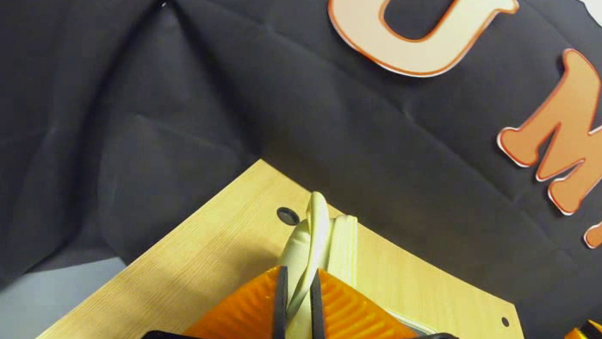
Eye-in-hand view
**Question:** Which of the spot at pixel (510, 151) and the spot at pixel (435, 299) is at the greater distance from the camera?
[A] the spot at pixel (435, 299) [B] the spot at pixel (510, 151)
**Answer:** A

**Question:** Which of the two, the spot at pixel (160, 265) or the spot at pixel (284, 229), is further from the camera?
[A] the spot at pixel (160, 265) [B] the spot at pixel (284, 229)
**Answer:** B

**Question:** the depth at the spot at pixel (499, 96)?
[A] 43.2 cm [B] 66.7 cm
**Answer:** A

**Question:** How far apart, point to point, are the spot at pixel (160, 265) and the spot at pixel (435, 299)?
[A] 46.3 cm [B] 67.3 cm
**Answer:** B

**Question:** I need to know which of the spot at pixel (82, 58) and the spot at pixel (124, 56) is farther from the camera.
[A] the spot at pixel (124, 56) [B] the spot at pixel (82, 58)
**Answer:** A

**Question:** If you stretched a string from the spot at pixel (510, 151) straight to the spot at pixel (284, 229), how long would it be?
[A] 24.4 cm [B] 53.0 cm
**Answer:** B

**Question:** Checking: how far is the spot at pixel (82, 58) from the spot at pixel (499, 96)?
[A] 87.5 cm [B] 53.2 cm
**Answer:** A

